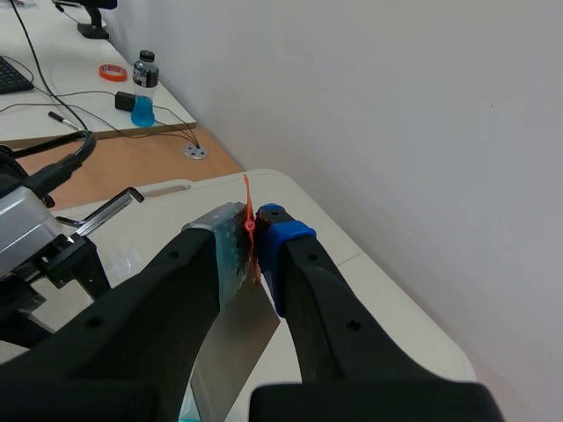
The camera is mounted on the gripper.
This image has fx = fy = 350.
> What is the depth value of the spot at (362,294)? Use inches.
22.7 in or so.
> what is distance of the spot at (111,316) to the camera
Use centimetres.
Roughly 6.5 cm.
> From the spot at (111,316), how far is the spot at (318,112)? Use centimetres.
My estimate is 79.6 cm.
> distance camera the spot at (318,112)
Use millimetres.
Somewhere near 814 mm.
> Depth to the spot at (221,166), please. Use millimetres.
Looks like 1059 mm.
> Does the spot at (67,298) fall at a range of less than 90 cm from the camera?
Yes.
